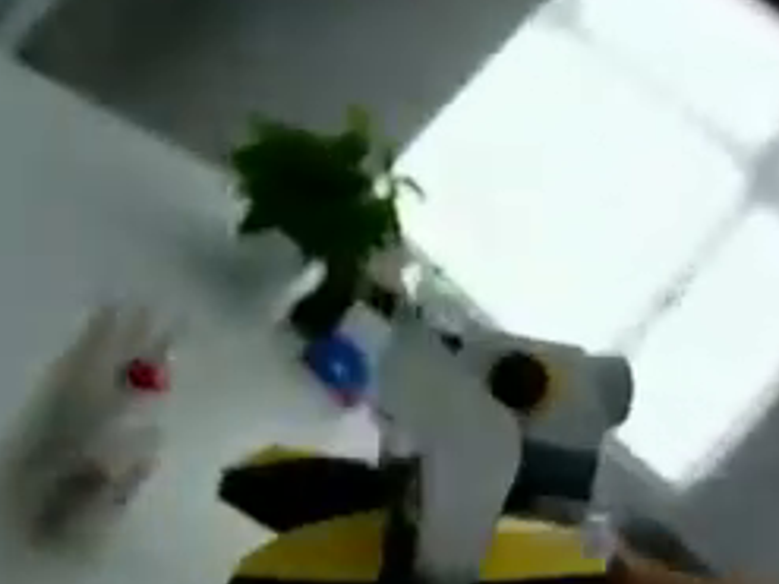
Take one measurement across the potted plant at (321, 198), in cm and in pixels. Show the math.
Physical size ≈ 31.5 cm
Edges: (281, 124), (364, 276)
Apparent size = √((364 − 281)² + (276 − 124)²) = 173 px
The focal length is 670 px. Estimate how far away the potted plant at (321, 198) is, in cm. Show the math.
Depth = focal length × physical size ÷ apparent size = 670 × 31.5 ÷ 173 = 122.0 cm
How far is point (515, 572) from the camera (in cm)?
8.5
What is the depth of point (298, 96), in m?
2.83
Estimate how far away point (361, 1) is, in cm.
284.0
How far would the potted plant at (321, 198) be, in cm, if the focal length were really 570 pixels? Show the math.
Depth = focal length × physical size ÷ apparent size = 570 × 31.5 ÷ 173 = 103.8 cm
